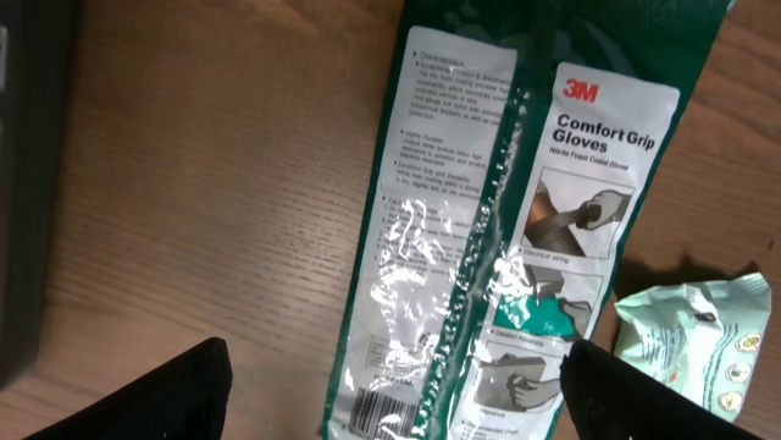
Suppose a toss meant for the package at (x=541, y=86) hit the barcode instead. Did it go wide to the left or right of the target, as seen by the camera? left
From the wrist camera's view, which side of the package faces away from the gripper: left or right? right
